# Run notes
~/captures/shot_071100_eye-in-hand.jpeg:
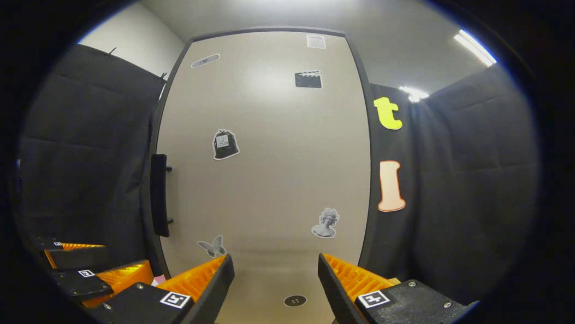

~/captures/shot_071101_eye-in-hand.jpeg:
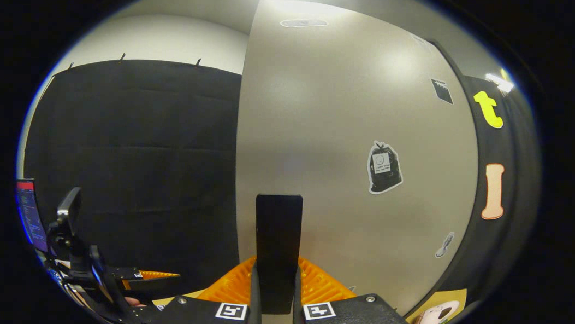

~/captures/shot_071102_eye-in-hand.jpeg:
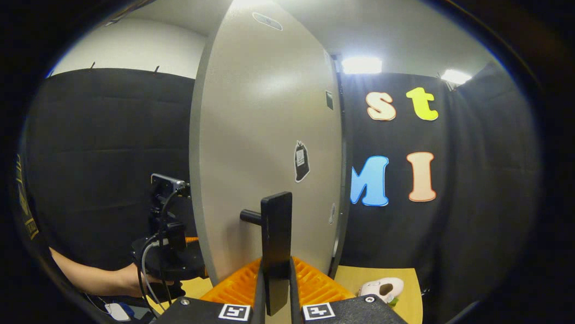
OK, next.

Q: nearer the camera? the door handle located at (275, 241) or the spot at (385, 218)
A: door handle located at (275, 241)
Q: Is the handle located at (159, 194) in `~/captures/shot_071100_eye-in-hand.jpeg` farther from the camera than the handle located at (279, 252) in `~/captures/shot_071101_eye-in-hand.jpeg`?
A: yep
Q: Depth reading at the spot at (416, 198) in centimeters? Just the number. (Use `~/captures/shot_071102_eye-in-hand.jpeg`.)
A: 72.6
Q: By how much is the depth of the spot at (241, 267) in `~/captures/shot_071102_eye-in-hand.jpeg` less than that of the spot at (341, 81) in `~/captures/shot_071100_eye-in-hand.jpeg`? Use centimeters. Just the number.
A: 14.2
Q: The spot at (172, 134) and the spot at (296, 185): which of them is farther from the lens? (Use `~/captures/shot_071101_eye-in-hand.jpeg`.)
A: spot at (172, 134)
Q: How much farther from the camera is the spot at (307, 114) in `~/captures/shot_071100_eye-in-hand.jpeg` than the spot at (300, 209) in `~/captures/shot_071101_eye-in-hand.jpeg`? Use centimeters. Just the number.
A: 14.6
